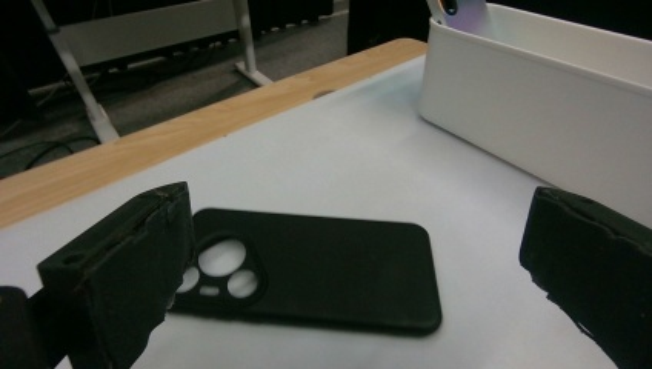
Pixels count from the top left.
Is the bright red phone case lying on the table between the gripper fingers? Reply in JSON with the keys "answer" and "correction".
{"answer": "no", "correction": "The phone case between the gripper fingers is black, not bright red."}
So how far away from us is the black phone case at (308, 272) in this picture in m? Roughly is fine. Tell me briefly.
About 0.20 m from the camera.
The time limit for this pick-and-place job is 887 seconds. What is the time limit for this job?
The time limit for this job is 887 seconds.
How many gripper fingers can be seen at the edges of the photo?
Two fingers
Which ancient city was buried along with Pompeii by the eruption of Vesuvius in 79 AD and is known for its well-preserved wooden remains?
Herculaneum was buried along with Pompeii in that eruption.
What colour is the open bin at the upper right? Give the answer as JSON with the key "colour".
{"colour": "white"}
Find the distance between the point at (223, 263) and the camera. Measure in m. Roughly is fine. Tell me briefly.
About 0.20 m from the camera.
Which is further off, the point at (73, 176) or the point at (86, 131)? Tell me briefly.
the point at (86, 131)
